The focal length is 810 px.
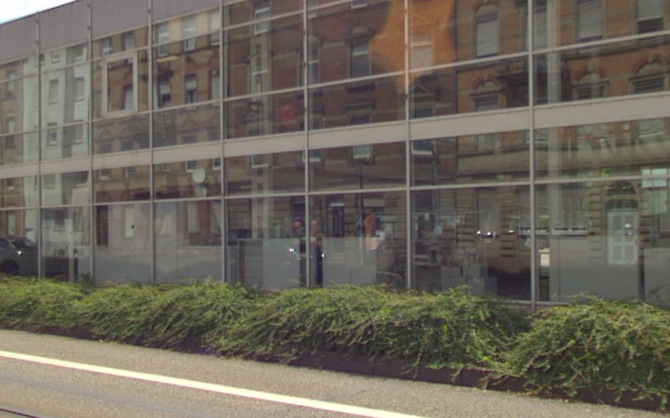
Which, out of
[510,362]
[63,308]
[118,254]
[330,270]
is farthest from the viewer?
[118,254]

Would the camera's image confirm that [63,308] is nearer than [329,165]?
Yes

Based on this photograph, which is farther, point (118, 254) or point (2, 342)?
point (118, 254)

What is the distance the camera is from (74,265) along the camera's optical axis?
21.1 metres

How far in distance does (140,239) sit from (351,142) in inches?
250

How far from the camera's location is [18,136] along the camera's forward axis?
68.3 feet

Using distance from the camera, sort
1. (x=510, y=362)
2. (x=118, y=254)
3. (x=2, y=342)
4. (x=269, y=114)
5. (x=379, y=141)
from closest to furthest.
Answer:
(x=510, y=362) < (x=2, y=342) < (x=379, y=141) < (x=269, y=114) < (x=118, y=254)

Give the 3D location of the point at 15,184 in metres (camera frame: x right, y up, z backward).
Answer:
(-9.05, 0.68, -22.01)

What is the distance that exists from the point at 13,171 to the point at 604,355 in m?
17.5

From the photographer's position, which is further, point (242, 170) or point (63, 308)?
point (242, 170)

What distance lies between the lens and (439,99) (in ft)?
88.4

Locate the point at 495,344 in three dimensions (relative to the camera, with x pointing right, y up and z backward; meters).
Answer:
(1.62, -1.35, -8.46)

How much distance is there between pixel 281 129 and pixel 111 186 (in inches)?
263

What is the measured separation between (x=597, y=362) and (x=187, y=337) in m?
4.98

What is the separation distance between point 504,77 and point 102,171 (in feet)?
46.9

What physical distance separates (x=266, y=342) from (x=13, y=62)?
14919mm

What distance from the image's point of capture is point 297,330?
9473mm

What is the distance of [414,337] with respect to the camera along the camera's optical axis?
28.3 feet

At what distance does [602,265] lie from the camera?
13369 millimetres

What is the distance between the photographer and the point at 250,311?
34.0 feet

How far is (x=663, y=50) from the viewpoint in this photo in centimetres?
2402

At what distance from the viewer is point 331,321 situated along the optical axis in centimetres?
920

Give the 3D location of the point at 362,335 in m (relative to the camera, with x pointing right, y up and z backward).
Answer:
(0.28, -1.34, -8.85)
